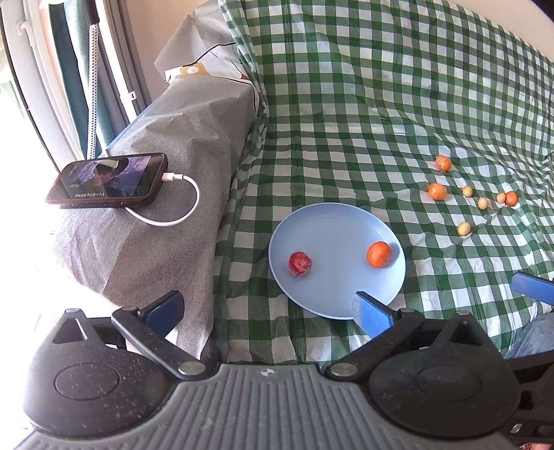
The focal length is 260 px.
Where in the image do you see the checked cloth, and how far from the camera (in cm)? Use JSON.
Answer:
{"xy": [346, 121], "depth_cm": 59.7}

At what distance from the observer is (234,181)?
46.6 centimetres

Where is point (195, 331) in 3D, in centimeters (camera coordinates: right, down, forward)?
(-7.2, 9.9, 23.1)

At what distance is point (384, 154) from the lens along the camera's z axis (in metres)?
0.540

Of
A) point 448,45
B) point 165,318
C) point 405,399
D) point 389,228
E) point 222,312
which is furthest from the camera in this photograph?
point 448,45

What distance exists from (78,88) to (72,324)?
863 mm

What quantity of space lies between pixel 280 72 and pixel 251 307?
0.573 metres

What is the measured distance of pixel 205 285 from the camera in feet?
0.849

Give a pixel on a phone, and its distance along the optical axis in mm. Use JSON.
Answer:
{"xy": [107, 181], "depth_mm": 243}

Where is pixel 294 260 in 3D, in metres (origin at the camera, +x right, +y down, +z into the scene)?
(0.033, 0.039, 0.340)

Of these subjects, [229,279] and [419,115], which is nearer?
[229,279]

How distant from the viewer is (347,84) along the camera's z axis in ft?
1.865

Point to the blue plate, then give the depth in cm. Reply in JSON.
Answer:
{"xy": [332, 222], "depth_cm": 40.6}

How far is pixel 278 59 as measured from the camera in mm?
560

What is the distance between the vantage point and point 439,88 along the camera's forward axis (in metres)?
0.532

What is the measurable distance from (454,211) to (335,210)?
270 mm

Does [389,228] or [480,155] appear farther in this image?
[480,155]

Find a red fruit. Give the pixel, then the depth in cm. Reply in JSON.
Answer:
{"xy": [300, 263], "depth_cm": 33.6}

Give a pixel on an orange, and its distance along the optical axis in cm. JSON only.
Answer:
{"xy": [378, 254], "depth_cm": 33.7}

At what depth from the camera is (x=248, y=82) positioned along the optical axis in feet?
1.598

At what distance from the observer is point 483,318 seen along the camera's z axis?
28.1cm

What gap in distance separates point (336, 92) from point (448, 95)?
0.353 meters

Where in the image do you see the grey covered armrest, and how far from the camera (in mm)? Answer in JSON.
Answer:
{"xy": [180, 132], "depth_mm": 334}
